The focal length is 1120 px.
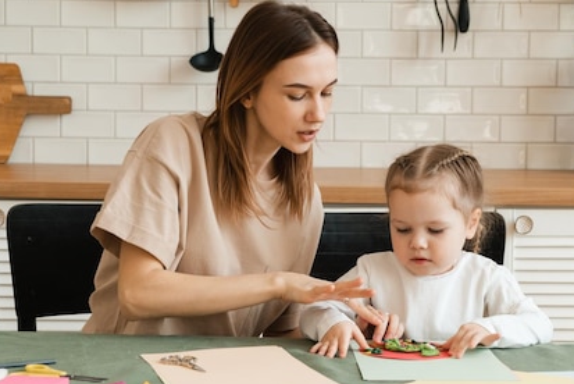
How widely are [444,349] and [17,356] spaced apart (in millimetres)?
668

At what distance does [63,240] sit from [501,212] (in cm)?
140

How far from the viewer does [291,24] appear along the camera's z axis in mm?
2085

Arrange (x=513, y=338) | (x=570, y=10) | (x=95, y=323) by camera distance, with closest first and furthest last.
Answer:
(x=513, y=338)
(x=95, y=323)
(x=570, y=10)

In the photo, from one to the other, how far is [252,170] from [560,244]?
132cm

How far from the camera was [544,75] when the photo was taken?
3.84 metres

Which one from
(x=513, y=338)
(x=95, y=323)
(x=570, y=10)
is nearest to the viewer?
(x=513, y=338)

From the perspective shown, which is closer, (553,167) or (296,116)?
(296,116)

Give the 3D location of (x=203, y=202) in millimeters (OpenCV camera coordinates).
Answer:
(-159, 20, 2133)

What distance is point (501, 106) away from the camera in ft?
12.6

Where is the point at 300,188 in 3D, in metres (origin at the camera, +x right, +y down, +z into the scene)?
(0.03, -0.01, 2.25)

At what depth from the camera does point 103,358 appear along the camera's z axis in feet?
5.57

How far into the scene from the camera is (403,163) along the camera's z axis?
212cm

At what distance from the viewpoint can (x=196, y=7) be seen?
12.6 ft

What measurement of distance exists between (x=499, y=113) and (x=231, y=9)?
100 cm

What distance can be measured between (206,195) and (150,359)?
519mm

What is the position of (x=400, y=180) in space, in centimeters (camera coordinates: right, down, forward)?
(21, -2, 208)

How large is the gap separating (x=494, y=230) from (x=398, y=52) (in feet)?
5.40

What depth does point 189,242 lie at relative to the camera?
214 cm

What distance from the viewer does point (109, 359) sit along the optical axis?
5.54 ft

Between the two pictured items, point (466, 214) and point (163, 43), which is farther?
point (163, 43)

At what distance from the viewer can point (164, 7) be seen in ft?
12.6

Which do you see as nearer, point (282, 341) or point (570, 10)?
point (282, 341)
